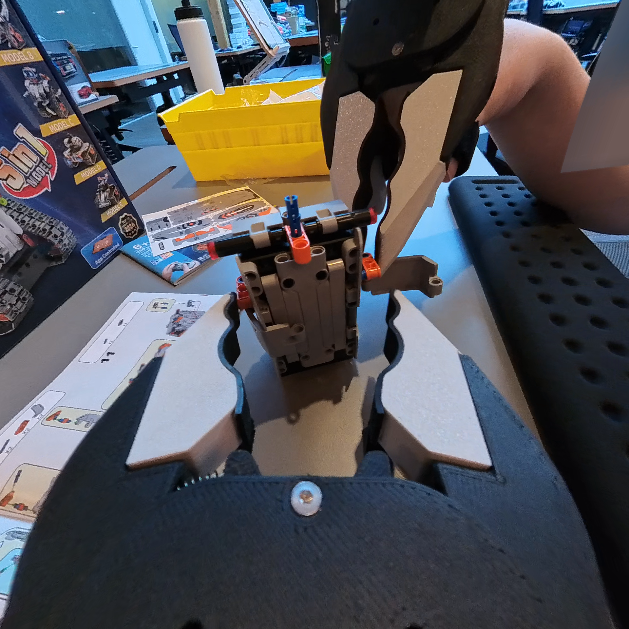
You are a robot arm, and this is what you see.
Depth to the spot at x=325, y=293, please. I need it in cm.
Depth: 13.0 centimeters.
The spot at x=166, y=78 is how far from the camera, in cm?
227.4 centimeters.
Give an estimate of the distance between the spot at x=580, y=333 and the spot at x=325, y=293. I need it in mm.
About 177 millimeters apart.
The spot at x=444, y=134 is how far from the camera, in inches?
Somewhere near 5.1 inches.
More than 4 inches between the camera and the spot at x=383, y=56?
yep
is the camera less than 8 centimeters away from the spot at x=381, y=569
yep
